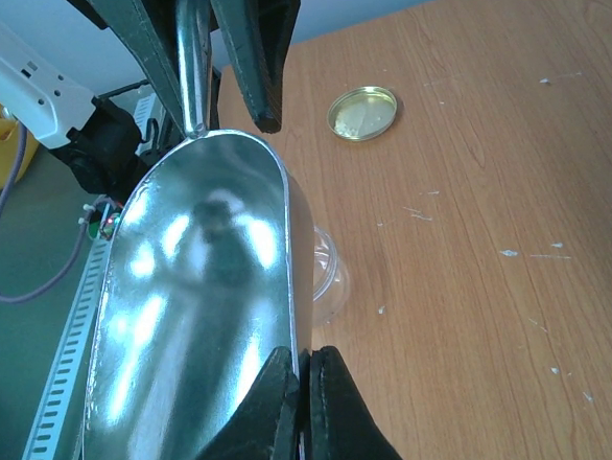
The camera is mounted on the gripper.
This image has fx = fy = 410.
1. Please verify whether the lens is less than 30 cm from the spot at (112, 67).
No.
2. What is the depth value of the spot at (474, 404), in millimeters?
Approximately 308 mm.
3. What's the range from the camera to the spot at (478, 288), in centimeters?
Approximately 35.2 cm.
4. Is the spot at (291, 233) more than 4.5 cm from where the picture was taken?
Yes.
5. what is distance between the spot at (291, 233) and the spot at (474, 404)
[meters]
Approximately 0.277 m.
